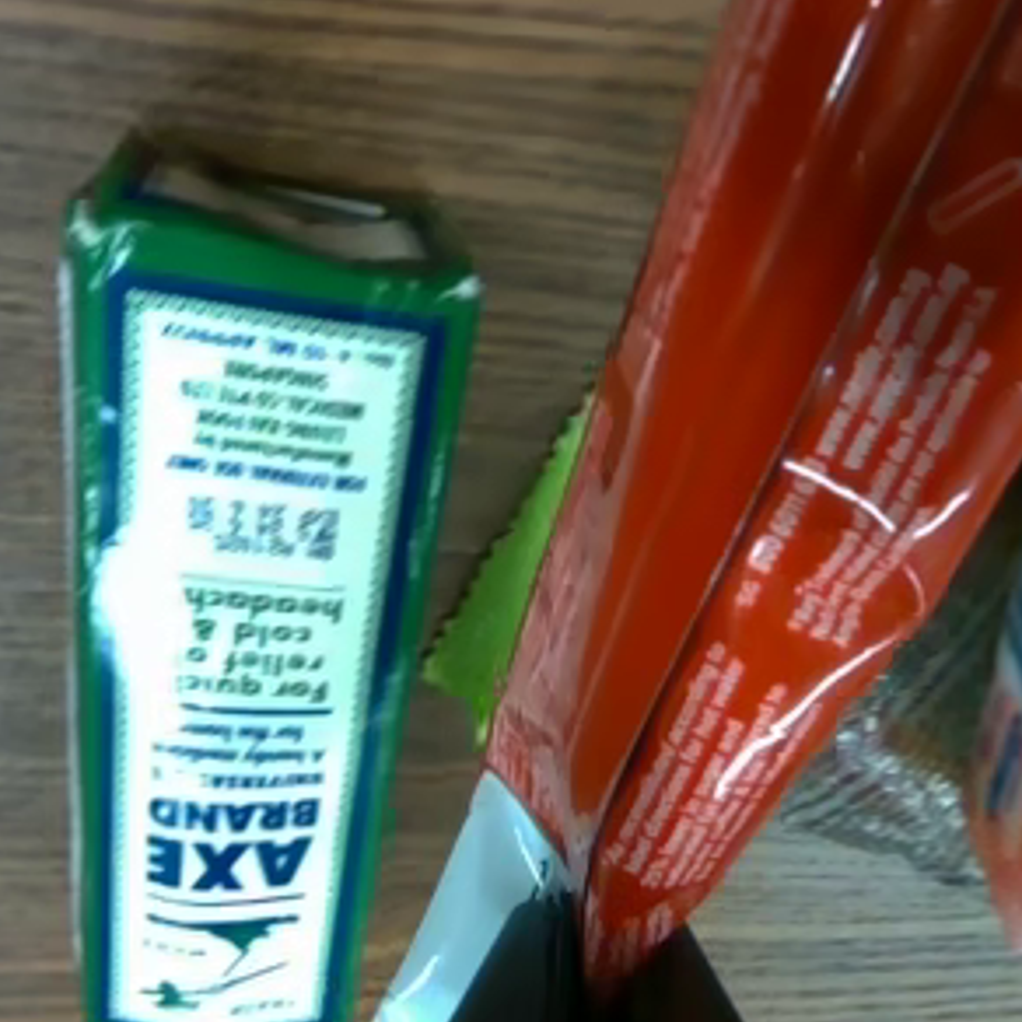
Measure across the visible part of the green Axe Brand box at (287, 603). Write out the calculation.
True size ≈ 3.0 cm
Edges: (75, 603), (421, 603)
Size in the image = 421 − 75 = 346 px
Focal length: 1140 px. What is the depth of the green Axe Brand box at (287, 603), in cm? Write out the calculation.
Distance = focal length × true size / size in the image = 1140 × 3.0 / 346 = 9.9 cm
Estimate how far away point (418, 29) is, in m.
0.11
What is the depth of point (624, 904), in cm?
8.1
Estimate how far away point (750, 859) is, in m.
0.17
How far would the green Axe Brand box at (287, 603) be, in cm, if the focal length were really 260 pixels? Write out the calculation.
Distance = focal length × true size / size in the image = 260 × 3.0 / 346 = 2.3 cm
